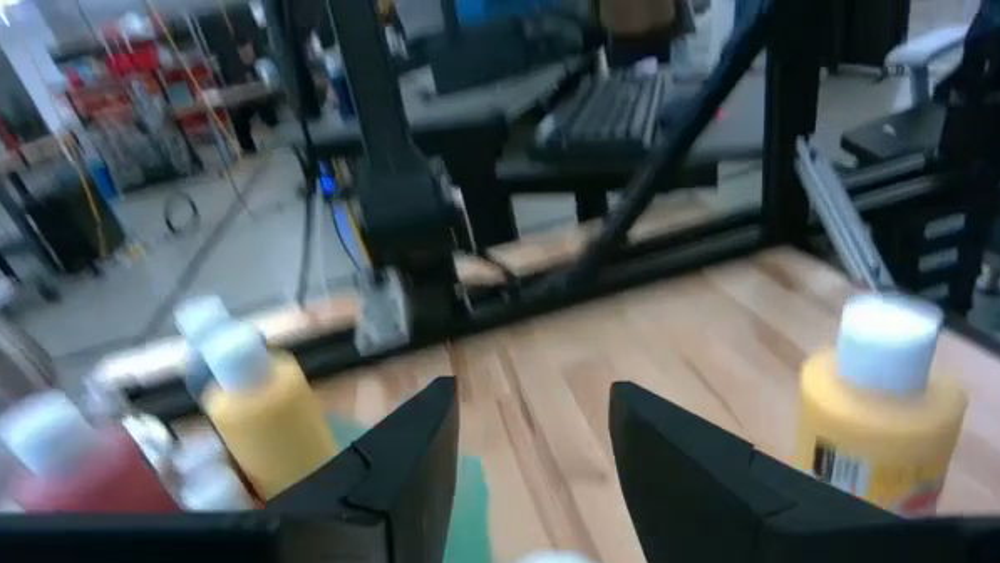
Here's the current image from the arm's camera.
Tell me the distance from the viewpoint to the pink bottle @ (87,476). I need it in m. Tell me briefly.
About 0.243 meters.
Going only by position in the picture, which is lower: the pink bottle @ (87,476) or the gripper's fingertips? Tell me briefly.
In the picture, the pink bottle @ (87,476) appears lower than the gripper's fingertips.
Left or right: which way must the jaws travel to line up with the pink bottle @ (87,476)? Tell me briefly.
Left for the pink bottle @ (87,476).
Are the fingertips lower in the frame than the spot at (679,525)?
No.
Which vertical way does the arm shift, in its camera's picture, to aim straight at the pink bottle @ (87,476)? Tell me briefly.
Down, in the camera frame.
